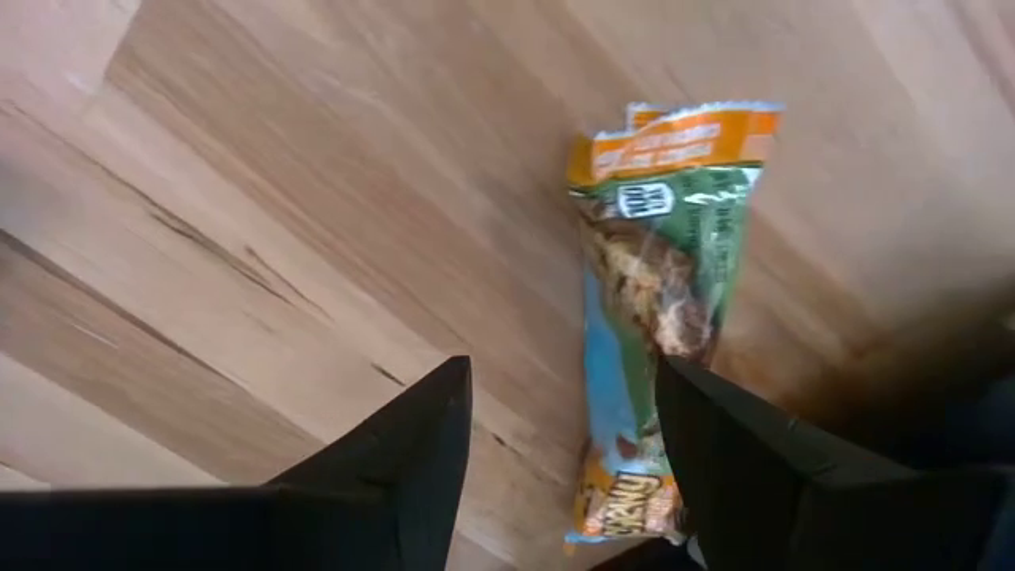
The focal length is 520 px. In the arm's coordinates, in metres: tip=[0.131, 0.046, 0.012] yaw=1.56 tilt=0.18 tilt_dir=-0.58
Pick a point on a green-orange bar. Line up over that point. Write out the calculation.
Green-orange bar: pixel (651, 302)
Going straight down, the gripper lands at: (566, 295)
Error right in the image ≈ 0.018 m
Error up in the image ≈ 0.011 m
Image right, in the arm's axes = (cos(yaw), sin(yaw)) = (cos(1.56), sin(1.56)) = (0.011, 1.000)
Image up, in the arm's axes = (-sin(yaw), cos(yaw)) = (-1.000, 0.011)
Move = error right · image right + error up · image up = 0.018 · (0.011, 1.000) + 0.011 · (-1.000, 0.011) = (-0.011, 0.018) m
New position = tip + move = (0.131, 0.046) + (-0.011, 0.018) = (0.120, 0.064) m
Length of the move = √((-0.011)² + 0.018²) = 0.021 m
Already lined up (within 0.02 m)? 0.021 ≥ 0.02, so no
